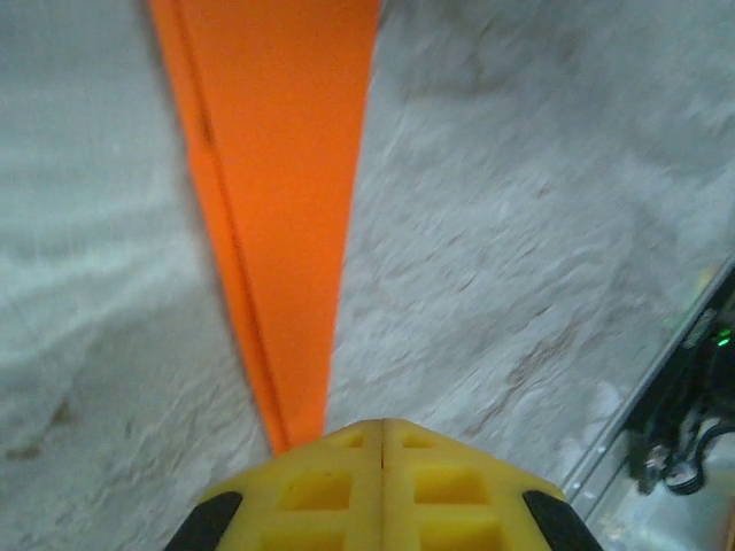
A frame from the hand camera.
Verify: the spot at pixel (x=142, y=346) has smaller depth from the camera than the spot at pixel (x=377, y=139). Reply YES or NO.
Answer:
YES
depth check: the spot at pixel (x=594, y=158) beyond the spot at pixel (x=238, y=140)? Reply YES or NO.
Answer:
YES
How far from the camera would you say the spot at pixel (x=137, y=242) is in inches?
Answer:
The spot at pixel (x=137, y=242) appears at a camera distance of 3 inches.
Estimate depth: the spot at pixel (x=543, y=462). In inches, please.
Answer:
The spot at pixel (x=543, y=462) has a depth from the camera of 8 inches.
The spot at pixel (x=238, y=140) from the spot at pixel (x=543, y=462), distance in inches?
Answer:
The distance from the spot at pixel (x=238, y=140) to the spot at pixel (x=543, y=462) is 8 inches.
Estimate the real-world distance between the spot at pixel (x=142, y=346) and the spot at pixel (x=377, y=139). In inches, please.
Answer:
distance from the spot at pixel (x=142, y=346) to the spot at pixel (x=377, y=139) is roughly 3 inches
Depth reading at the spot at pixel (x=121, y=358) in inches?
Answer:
The camera depth at the spot at pixel (x=121, y=358) is 3 inches.
